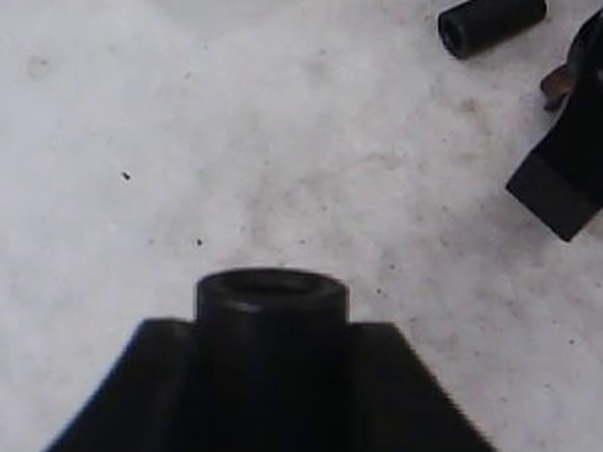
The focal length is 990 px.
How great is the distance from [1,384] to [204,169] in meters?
0.09

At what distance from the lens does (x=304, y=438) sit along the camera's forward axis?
0.352ft

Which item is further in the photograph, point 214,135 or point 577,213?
point 214,135

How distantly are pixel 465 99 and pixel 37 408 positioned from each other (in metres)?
0.17

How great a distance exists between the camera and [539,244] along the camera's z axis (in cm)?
32.6

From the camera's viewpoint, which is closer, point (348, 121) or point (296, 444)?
point (296, 444)

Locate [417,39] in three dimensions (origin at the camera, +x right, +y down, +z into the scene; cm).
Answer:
(4.1, -6.6, 35.0)

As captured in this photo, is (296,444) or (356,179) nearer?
(296,444)

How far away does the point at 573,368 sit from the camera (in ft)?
1.02

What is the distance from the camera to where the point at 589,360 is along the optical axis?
0.31 metres

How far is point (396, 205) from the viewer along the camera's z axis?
0.33 metres

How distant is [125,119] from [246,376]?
0.24 meters

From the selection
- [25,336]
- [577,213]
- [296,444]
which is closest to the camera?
[296,444]

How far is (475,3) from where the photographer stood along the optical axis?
340mm

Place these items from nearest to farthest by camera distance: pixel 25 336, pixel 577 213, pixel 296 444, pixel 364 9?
1. pixel 296 444
2. pixel 577 213
3. pixel 25 336
4. pixel 364 9

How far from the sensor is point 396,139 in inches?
13.21

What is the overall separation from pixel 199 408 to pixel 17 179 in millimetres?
230

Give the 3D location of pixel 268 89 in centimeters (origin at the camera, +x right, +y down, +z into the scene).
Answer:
(-1.1, -4.7, 33.9)

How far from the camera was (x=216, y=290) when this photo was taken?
110mm

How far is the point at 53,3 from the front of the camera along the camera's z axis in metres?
0.35

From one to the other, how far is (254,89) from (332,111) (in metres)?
0.03

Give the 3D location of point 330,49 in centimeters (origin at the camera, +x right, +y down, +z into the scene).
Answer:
(1.0, -6.2, 34.6)

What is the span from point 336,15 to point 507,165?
80 millimetres
